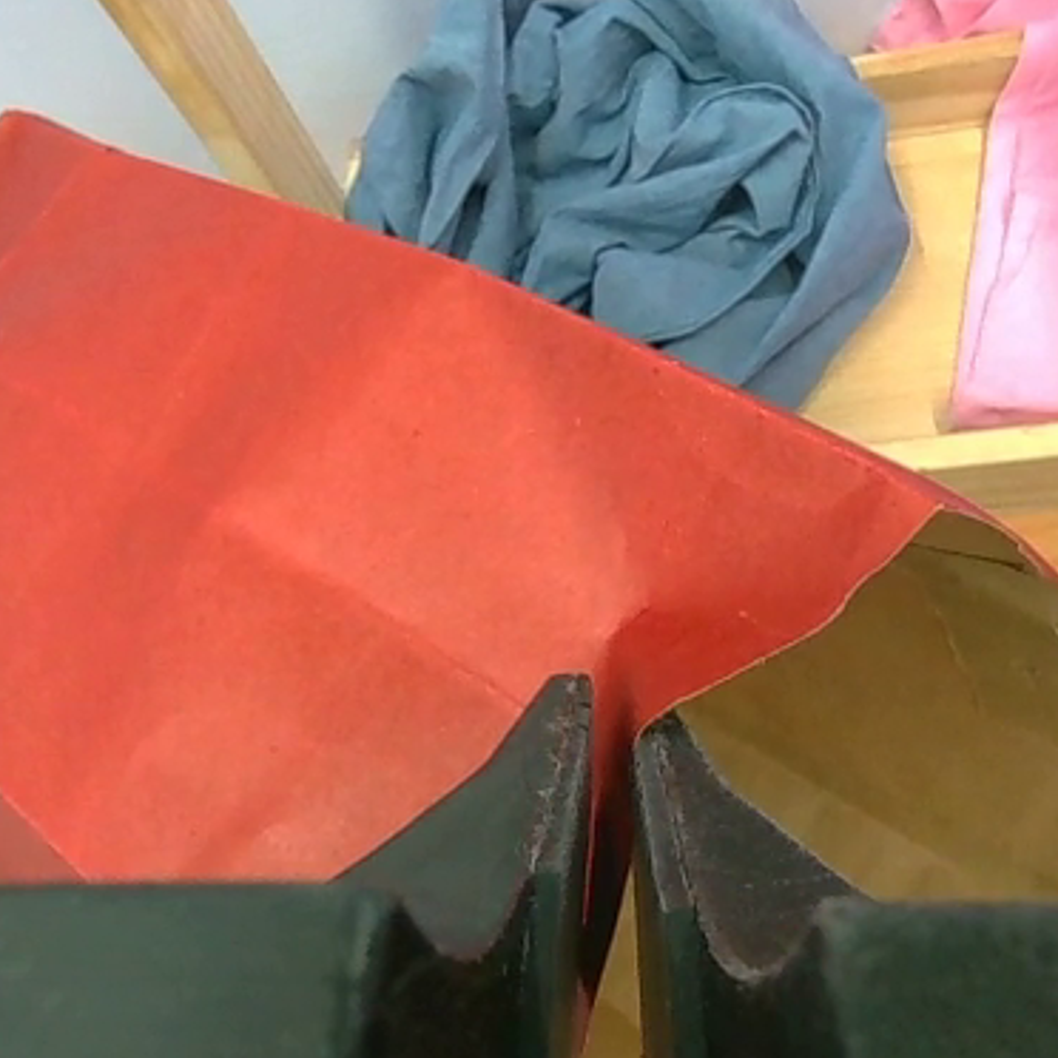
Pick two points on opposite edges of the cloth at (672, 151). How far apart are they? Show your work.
True span ≈ 22.7 cm
Edges: (426, 45), (902, 251)
Span in the image = sqrt((902 - 426)^2 + (251 - 45)^2) = 519 px
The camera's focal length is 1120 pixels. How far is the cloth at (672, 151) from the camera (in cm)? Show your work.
Distance from the camera = focal length * true span / span in the image = 1120 * 22.7 / 519 = 49.0 cm
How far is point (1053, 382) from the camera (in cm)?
50.8
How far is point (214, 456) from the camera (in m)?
0.206
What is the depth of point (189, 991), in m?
0.033
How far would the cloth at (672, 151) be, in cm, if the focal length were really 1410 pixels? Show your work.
Distance from the camera = focal length * true span / span in the image = 1410 * 22.7 / 519 = 61.7 cm
